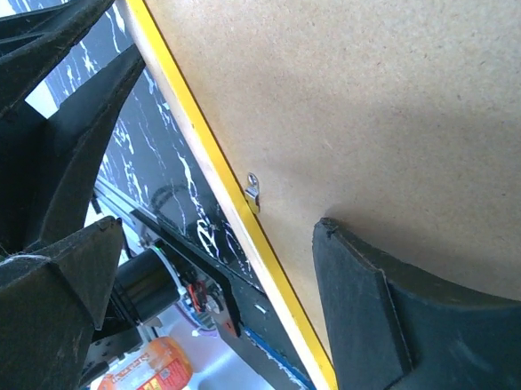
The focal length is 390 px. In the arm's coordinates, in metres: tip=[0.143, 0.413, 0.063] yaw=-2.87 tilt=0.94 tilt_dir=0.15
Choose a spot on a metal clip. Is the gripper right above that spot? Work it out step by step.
Metal clip: pixel (253, 189)
Where the gripper would land: (281, 187)
Gap right in the picture ≈ -0.017 m
Gap up in the picture ≈ -0.015 m
Picture right, in the arm's axes = (cos(yaw), sin(yaw)) = (cos(-2.87), sin(-2.87)) = (-0.963, -0.268)
Picture up, in the arm's axes = (-sin(yaw), cos(yaw)) = (0.268, -0.963)
Move = gap right · picture right + gap up · picture up = -0.017 · (-0.963, -0.268) + (-0.015) · (0.268, -0.963) = (0.012, 0.019) m
Target = tip + move = (0.143, 0.413) + (0.012, 0.019) = (0.155, 0.432) m
Distance to move = √(0.012² + 0.019²) = 0.022 m
Lined up (within 0.02 m)? 0.022 ≥ 0.02, so no
